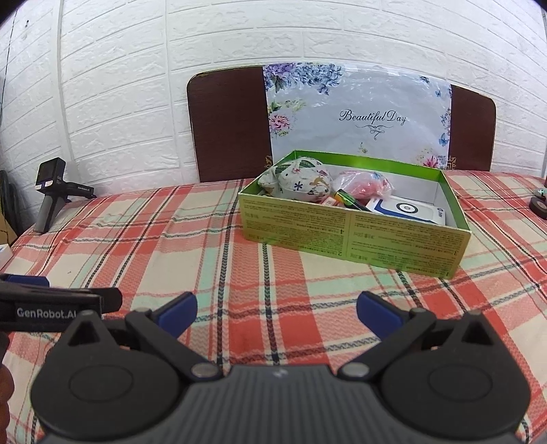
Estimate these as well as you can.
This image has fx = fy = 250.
Q: What's the straight distance from the green cardboard box at x=352, y=236 over to the floral sheet at x=342, y=116? Reply in plain English.
A: About 0.355 m, straight-line.
Q: Where along the depth axis is the floral sheet at x=342, y=116, counting from the camera? Reply in plain English.
A: Somewhere near 0.506 m.
Q: Tell me the distance from the camera to the plaid tablecloth at x=205, y=239. Reply in plain English.
A: Estimated at 0.343 m.
Q: How far away does the table at x=136, y=239 sit from the point where this was shot? Reply in plain English.
A: Its depth is about 0.358 m.
Q: Which is the more distant of the green cardboard box at x=352, y=236 and the floral fabric pouch at x=297, y=178? Reply in plain English.
A: The floral fabric pouch, by depth.
Q: Work out how far the pink plastic bag at x=362, y=183 is from the camera's viewpoint. Reply in plain English.
A: Around 0.342 m.
